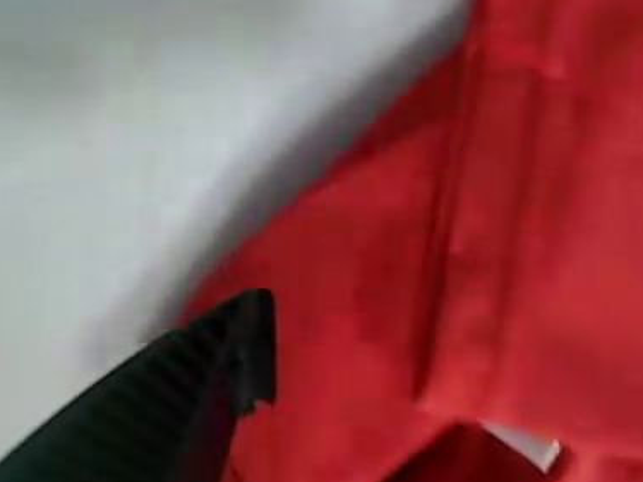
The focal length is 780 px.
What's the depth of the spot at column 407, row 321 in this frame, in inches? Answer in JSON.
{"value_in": 7.4}
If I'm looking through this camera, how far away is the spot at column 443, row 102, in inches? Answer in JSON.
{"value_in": 7.3}
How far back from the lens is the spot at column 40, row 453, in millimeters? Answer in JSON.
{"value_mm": 94}
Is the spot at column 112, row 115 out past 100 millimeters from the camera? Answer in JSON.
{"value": true}
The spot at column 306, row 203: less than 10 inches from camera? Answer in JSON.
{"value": true}
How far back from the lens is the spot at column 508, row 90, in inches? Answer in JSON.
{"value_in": 7.3}
